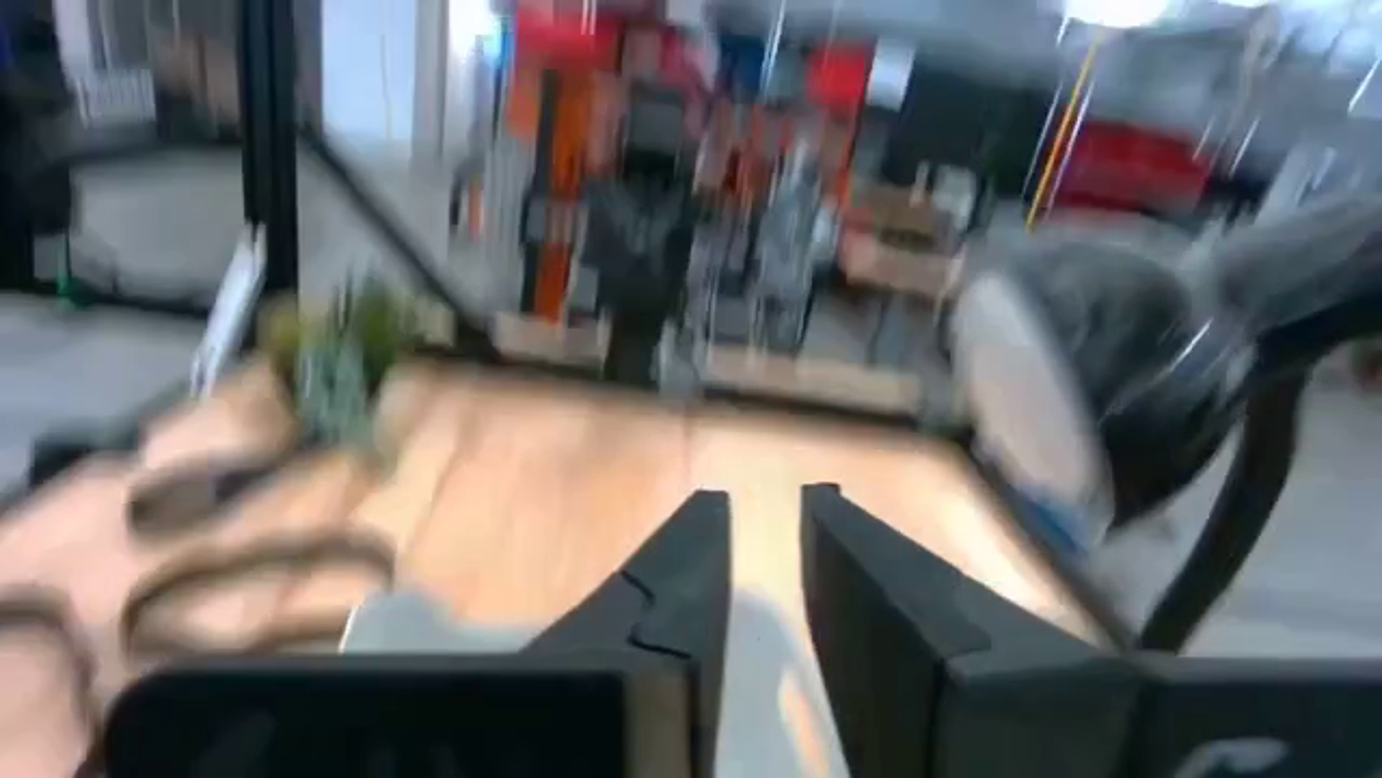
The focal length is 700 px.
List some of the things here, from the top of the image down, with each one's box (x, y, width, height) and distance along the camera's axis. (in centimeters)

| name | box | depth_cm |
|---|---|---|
| red bin | [1054, 119, 157, 93] | 356.9 |
| cardboard box | [844, 184, 113, 62] | 366.2 |
| green potted plant | [259, 279, 164, 171] | 55.2 |
| black strap | [121, 532, 274, 127] | 35.3 |

